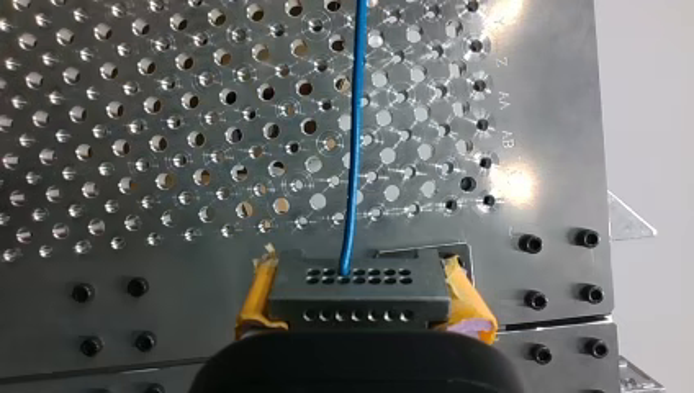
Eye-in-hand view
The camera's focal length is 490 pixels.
### If you measured straight from the dark grey connector seen at [360, 298] to pixel [270, 148] with a ruler, what would you get?
roughly 16.6 centimeters

### I'd like to know the distance between pixel [424, 115] and pixel [189, 225].
roughly 13.8 centimeters

### What's the distance between pixel [653, 153] and pixel [429, 318]?
roughly 23.1 centimeters

